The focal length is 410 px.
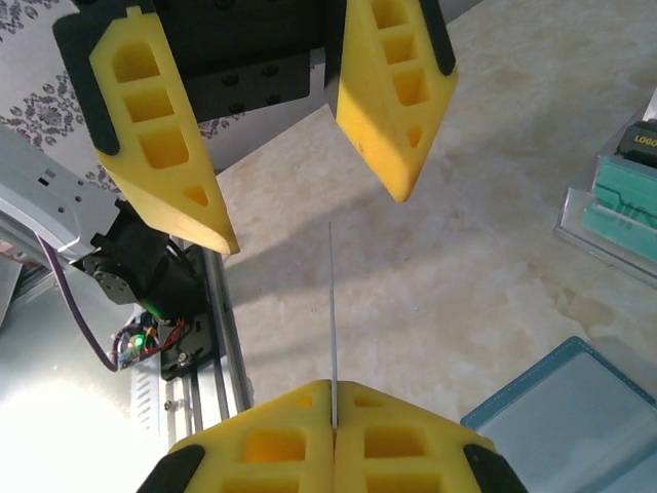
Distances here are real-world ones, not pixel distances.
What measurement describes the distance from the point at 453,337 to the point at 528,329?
0.185ft

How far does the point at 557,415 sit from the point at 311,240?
30.1 cm

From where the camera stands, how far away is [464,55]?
0.58 metres

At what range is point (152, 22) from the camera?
10.5cm

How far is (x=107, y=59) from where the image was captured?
101 mm

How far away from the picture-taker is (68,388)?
513 mm

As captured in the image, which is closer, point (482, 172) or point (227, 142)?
point (482, 172)

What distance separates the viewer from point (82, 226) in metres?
0.36

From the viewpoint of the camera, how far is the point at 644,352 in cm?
26.3

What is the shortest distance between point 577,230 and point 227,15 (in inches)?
12.04

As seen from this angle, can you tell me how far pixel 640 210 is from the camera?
11.08 inches

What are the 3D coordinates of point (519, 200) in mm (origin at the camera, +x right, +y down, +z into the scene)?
(181, -47, 381)

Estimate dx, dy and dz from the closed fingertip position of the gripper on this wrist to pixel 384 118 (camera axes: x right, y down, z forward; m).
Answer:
(0.016, -0.074, 0.025)

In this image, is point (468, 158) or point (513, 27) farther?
point (513, 27)

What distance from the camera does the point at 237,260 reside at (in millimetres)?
517

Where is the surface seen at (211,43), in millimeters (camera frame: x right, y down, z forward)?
(-41, -72, 139)

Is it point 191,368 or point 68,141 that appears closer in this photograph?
point 191,368

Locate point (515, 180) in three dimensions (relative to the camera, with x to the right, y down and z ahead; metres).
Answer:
(0.185, -0.070, 0.398)

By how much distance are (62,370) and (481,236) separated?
1.840ft

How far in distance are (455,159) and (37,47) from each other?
0.54 metres

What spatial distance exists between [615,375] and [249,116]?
636mm

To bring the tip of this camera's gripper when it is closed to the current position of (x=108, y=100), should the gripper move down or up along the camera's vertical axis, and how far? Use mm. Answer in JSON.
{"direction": "up", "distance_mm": 73}

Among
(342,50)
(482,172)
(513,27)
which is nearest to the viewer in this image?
(342,50)

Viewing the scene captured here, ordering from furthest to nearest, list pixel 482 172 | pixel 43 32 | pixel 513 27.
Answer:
1. pixel 513 27
2. pixel 43 32
3. pixel 482 172

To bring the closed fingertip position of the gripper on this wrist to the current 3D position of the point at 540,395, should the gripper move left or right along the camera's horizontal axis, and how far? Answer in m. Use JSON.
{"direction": "right", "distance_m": 0.141}

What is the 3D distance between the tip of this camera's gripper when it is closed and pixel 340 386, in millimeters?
9

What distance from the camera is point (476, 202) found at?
403mm
